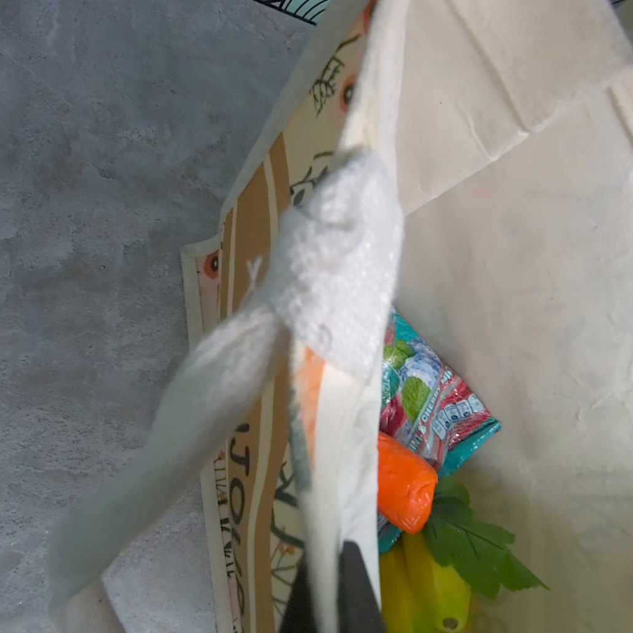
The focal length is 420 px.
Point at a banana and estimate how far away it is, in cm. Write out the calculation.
Location: (439, 587)
Opposite edges: (416, 596), (452, 566)
Size in the image = √((452 − 416)² + (596 − 566)²) = 47 px
True size ≈ 2.4 cm
Distance from the camera = focal length × true size ÷ size in the image = 420 × 2.4 ÷ 47 = 21.4 cm
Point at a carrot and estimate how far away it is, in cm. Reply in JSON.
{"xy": [406, 474], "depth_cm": 23.0}
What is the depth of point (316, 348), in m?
0.074
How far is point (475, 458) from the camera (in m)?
0.284
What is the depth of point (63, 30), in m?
0.353
